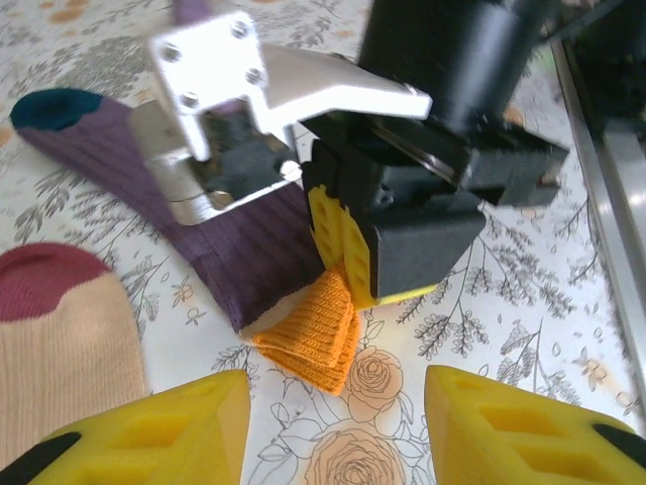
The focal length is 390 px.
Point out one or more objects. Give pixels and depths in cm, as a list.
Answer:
- table [474,303]: 20.0 cm

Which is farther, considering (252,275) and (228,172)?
(252,275)

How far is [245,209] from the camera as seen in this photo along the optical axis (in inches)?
9.15

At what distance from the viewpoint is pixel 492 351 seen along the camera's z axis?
0.183 metres

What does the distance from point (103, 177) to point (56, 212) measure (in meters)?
0.039

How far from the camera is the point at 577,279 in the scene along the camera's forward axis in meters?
0.206

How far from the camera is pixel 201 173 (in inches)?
3.73

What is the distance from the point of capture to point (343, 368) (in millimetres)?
164

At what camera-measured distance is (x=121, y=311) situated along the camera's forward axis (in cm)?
19.5

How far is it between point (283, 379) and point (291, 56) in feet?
0.440

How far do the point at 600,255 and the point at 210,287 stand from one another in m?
0.212

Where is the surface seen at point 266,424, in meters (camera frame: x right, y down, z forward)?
(-0.026, 0.078, 0.168)

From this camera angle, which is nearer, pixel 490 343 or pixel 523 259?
pixel 490 343

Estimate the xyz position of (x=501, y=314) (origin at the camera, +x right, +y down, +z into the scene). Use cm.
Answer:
(8.7, 3.6, 19.5)

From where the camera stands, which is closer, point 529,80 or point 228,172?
point 228,172

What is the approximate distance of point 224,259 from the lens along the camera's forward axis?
0.698 feet

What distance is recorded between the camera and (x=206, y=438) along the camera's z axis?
0.068m

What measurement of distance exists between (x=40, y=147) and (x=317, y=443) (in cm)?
27.5
